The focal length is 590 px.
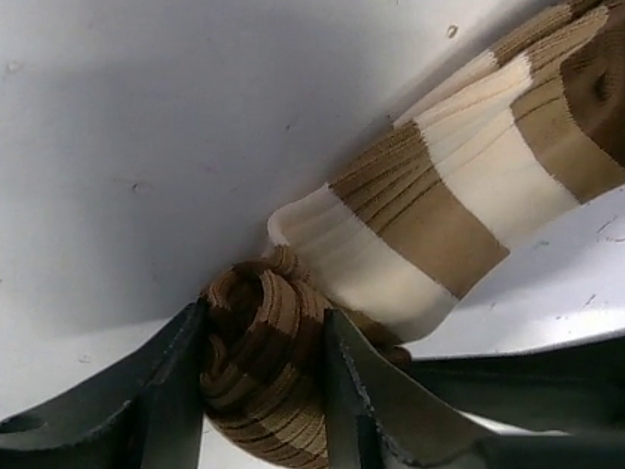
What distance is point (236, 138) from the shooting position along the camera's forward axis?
12.3cm

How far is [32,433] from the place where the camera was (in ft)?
0.213

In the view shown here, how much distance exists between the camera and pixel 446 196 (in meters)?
0.156

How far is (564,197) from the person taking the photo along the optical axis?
0.177m

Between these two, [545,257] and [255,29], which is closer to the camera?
[255,29]

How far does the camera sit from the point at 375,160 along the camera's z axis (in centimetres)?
14.0

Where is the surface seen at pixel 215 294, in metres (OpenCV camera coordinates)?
(-0.024, 0.015, 0.140)

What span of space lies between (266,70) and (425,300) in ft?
0.300

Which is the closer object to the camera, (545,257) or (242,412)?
(242,412)

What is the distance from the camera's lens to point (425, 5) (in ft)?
0.397

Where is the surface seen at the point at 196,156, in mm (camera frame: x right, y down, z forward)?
(-24, -16, 121)

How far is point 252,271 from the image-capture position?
14.2 cm

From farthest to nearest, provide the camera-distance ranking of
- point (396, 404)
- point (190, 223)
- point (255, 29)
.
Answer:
point (190, 223)
point (255, 29)
point (396, 404)

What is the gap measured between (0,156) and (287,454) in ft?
0.315

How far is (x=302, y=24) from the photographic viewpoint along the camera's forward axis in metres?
0.112

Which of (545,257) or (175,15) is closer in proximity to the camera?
(175,15)

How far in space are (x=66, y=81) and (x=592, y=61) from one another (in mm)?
119

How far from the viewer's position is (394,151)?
0.459 feet

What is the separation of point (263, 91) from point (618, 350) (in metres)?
0.100

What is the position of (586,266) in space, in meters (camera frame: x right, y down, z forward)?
(0.108, 0.013, 0.233)

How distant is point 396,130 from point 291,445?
0.266ft

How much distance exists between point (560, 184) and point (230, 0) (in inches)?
4.45

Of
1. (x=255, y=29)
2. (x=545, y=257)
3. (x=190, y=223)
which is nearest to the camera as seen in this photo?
(x=255, y=29)
